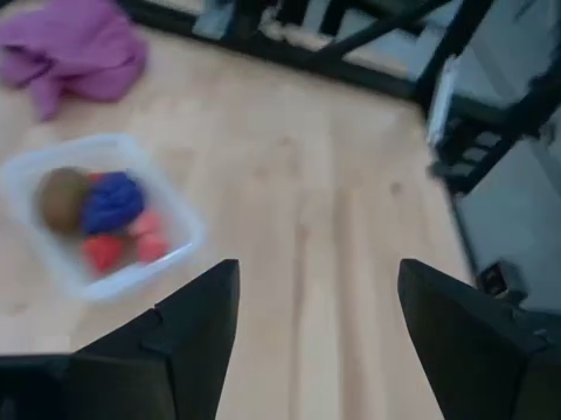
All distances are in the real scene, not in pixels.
The distance from the spot at pixel x=477, y=152 to the spot at pixel x=540, y=166 is 2.04 meters.
The spot at pixel x=477, y=152 sits 0.80 meters from the camera.
The distance from the camera to the spot at pixel x=108, y=344 comes out to 0.06 meters.
The segment joining the spot at pixel x=277, y=217 and the spot at pixel x=424, y=392 has a length of 0.24 meters.
The distance separating the spot at pixel x=108, y=344 and the spot at pixel x=217, y=112 is roughly 0.53 meters.
Looking through the camera, the spot at pixel x=217, y=112 is about 0.56 meters away.
In this image, the depth of the spot at pixel x=424, y=392 is roughly 0.36 meters.
